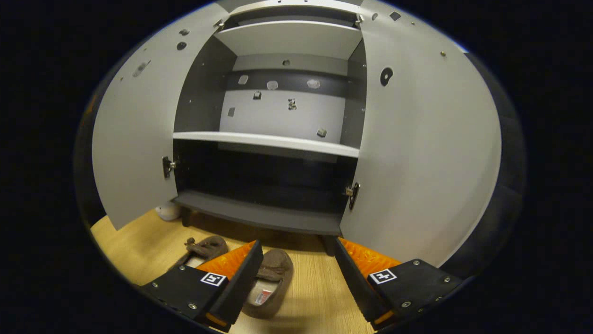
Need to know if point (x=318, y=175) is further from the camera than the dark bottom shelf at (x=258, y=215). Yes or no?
yes
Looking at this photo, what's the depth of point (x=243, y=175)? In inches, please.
Around 23.5 in.
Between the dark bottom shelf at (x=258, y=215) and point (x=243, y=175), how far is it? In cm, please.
29.9 cm or so.
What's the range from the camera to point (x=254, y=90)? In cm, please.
Depth: 53.6 cm.
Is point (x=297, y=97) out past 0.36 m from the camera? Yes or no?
yes
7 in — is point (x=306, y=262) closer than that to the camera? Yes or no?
no
